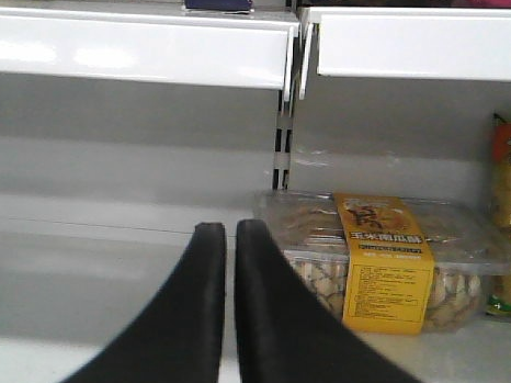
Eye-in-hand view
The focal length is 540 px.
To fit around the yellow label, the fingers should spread 7.1 cm.
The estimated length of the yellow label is 14.5 cm.
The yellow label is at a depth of 47.2 cm.
